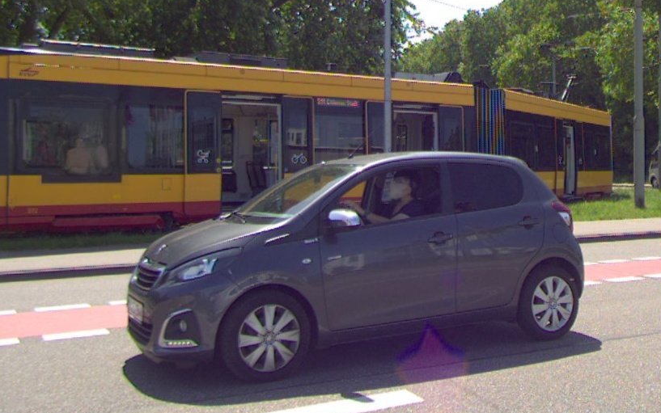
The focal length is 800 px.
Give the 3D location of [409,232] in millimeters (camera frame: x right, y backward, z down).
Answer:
(574, -5674, 175)

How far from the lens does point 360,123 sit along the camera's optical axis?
58.1 feet

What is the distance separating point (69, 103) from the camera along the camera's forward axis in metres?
17.2

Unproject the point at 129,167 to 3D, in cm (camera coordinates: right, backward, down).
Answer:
(-367, -1539, -73)

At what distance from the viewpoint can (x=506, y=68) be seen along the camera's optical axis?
6939 centimetres

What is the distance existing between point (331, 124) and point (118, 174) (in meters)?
6.42

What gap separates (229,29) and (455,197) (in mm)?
29669

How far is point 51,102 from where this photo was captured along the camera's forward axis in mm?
17050

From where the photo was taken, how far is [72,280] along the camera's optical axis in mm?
10452

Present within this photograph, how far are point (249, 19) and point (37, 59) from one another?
16293mm

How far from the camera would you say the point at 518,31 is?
71.8 meters

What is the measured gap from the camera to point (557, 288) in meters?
6.28

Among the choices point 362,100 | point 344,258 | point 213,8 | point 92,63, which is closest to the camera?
point 344,258

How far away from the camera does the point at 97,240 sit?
14.0 metres

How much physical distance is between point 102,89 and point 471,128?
29.1 ft

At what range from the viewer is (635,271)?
967cm

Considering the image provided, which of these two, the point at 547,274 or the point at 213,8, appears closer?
the point at 547,274

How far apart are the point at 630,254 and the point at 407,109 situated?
33.8ft

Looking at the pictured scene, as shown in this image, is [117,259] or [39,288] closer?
[39,288]

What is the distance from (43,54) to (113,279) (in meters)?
5.94

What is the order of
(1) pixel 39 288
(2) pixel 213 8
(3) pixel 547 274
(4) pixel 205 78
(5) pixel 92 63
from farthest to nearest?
1. (2) pixel 213 8
2. (4) pixel 205 78
3. (5) pixel 92 63
4. (1) pixel 39 288
5. (3) pixel 547 274

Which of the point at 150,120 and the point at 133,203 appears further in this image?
the point at 150,120

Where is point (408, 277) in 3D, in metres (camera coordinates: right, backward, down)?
(0.58, -5.75, 0.49)
